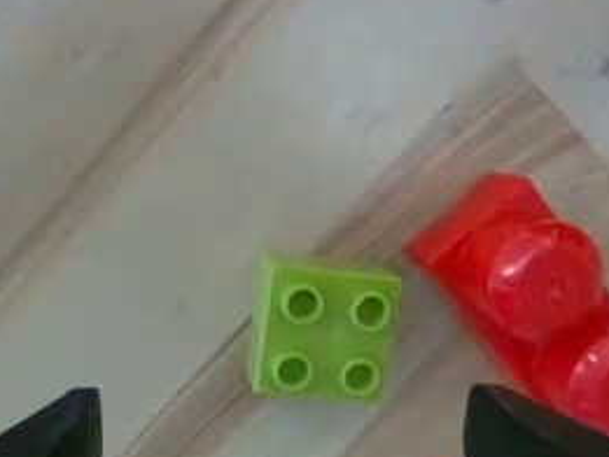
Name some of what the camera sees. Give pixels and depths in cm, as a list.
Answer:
- small green brick (325, 332): 17.9 cm
- red brick (542, 301): 17.0 cm

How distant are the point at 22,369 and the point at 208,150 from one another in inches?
2.90

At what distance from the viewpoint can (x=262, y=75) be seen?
0.186 meters

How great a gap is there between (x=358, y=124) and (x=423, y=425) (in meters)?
0.084

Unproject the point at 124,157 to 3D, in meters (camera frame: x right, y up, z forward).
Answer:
(-0.044, 0.017, 0.183)

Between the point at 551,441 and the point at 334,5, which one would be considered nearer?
the point at 551,441

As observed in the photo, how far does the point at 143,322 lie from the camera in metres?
0.190

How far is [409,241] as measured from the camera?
0.654ft

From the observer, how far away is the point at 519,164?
0.202m

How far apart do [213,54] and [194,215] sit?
0.128 feet

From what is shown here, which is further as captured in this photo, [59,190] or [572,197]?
[572,197]

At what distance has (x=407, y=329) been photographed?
0.667 feet

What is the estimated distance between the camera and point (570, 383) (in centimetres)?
17.8

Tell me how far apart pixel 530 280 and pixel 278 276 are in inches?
2.17

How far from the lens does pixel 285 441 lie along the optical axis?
202 mm

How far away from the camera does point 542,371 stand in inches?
7.20

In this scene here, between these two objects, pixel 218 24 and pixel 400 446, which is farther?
pixel 400 446

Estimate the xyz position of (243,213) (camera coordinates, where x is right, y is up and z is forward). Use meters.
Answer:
(-0.016, 0.004, 0.190)
